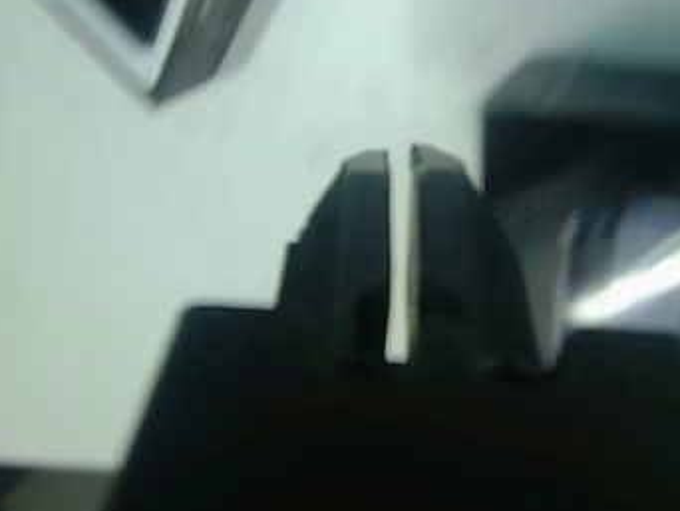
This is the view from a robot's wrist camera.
camera depth of pixel (66, 295) - 28.8 centimetres
more distant of pixel (508, 84) / pixel (16, 438) - pixel (16, 438)
deeper of pixel (637, 2) and pixel (470, 104) - pixel (470, 104)
depth reading for pixel (16, 96) - 21.9 centimetres
range to pixel (394, 68) - 12.7 centimetres
estimated 3D distance, pixel (470, 104) to pixel (394, 68) - 1.9 centimetres
range pixel (16, 438) to pixel (508, 84) - 47.7 centimetres
